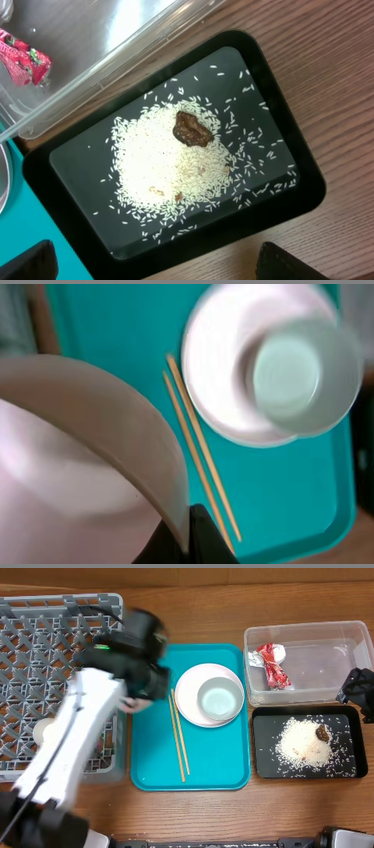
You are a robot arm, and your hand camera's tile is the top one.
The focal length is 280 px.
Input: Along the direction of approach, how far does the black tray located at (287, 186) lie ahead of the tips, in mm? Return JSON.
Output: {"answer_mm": 189}
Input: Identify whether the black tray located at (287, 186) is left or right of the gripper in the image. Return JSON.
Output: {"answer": "right"}
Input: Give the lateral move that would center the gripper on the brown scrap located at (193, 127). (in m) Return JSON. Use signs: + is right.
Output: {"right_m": 0.037}
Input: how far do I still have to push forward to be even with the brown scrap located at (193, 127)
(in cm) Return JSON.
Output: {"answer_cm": 19.7}
